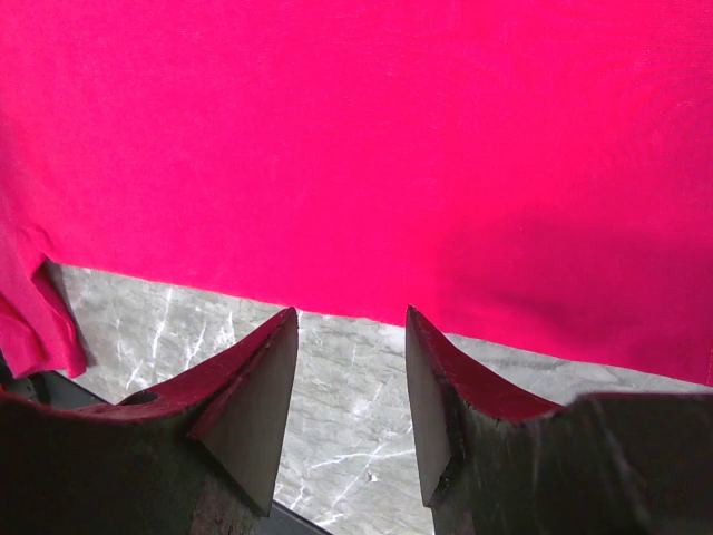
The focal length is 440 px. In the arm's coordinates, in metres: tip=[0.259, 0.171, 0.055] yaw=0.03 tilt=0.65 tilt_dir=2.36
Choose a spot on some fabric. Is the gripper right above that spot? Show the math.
Fabric: pixel (494, 164)
Spot straight below the gripper: (401, 272)
Offset right in the image: about 0.032 m
Offset up in the image: about 0.048 m
Image right, in the arm's axes = (cos(yaw), sin(yaw)) = (cos(0.03), sin(0.03)) = (1.000, 0.030)
Image up, in the arm's axes = (-sin(yaw), cos(yaw)) = (-0.030, 1.000)
Move = offset right * image right + offset up * image up = 0.032 * (1.000, 0.030) + 0.048 * (-0.030, 1.000) = (0.031, 0.049) m
Goal = tip + move = (0.259, 0.171) + (0.031, 0.049) = (0.290, 0.220) m
Distance to move = sqrt(0.031^2 + 0.049^2) = 0.058 m
Lined up (within 0.02 m)? 0.058 >= 0.02, so no
